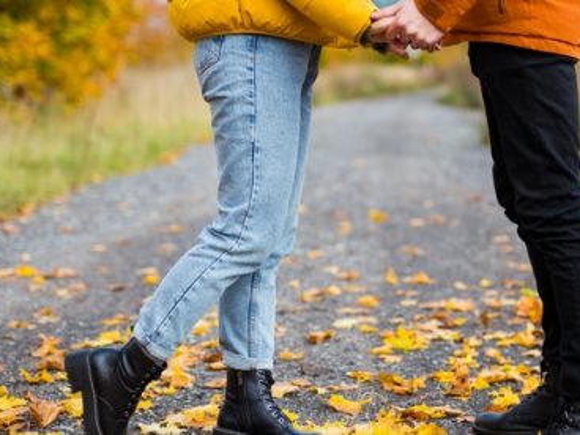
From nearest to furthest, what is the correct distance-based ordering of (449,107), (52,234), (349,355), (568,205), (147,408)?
(568,205) → (147,408) → (349,355) → (52,234) → (449,107)

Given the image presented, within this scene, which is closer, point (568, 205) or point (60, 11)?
point (568, 205)

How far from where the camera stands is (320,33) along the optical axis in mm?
2641

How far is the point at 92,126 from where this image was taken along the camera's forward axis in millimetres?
10908

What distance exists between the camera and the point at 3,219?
760 centimetres

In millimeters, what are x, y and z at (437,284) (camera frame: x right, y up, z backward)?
(762, -347, -5421)

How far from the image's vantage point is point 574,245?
2.61m

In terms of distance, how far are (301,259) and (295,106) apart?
11.8 feet

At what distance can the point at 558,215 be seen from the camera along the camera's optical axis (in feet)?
8.51

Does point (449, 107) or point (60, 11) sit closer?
point (60, 11)

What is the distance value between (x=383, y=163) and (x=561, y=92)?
859cm

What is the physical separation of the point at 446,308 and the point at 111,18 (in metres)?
8.04

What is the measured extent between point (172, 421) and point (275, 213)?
2.87 feet

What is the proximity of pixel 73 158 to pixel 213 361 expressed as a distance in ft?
21.2

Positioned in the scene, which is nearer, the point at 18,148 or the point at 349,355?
the point at 349,355

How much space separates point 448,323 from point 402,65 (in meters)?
37.4

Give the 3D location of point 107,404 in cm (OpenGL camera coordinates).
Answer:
(-47, -48, -277)

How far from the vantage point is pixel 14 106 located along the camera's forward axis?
11.2 metres

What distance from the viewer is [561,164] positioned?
2567mm

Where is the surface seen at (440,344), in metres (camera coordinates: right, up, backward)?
(0.61, -0.51, -4.21)

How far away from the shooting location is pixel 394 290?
17.4 ft

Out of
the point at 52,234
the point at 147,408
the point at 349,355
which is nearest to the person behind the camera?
the point at 147,408

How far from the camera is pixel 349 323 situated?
182 inches
